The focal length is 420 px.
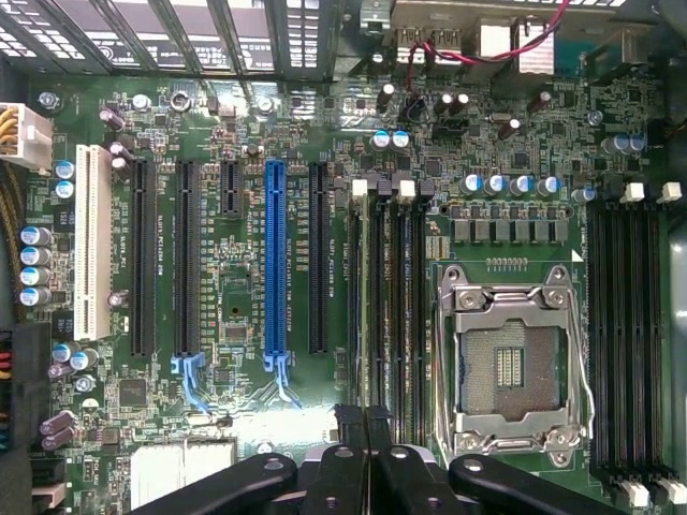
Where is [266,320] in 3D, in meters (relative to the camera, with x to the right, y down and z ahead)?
(-0.036, 0.028, 0.201)

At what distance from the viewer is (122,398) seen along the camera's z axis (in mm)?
199

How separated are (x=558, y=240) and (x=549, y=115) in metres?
0.067

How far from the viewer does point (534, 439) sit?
0.212m

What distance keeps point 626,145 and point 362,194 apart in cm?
14.8

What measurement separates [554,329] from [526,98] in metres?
0.122

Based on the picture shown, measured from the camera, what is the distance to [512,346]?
0.702ft

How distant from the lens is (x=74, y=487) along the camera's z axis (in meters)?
0.196

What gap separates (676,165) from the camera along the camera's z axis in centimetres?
22.3

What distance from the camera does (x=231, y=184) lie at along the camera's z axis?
0.666ft

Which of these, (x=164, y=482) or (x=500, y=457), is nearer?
(x=164, y=482)

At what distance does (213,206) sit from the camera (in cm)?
20.5

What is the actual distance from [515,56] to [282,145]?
4.55 inches

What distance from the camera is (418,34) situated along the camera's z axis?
19.7 cm

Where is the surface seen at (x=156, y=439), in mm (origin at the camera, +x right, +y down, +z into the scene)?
(-89, 85, 200)

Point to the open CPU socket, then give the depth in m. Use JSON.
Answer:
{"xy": [511, 365], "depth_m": 0.214}

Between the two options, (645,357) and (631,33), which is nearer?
(631,33)
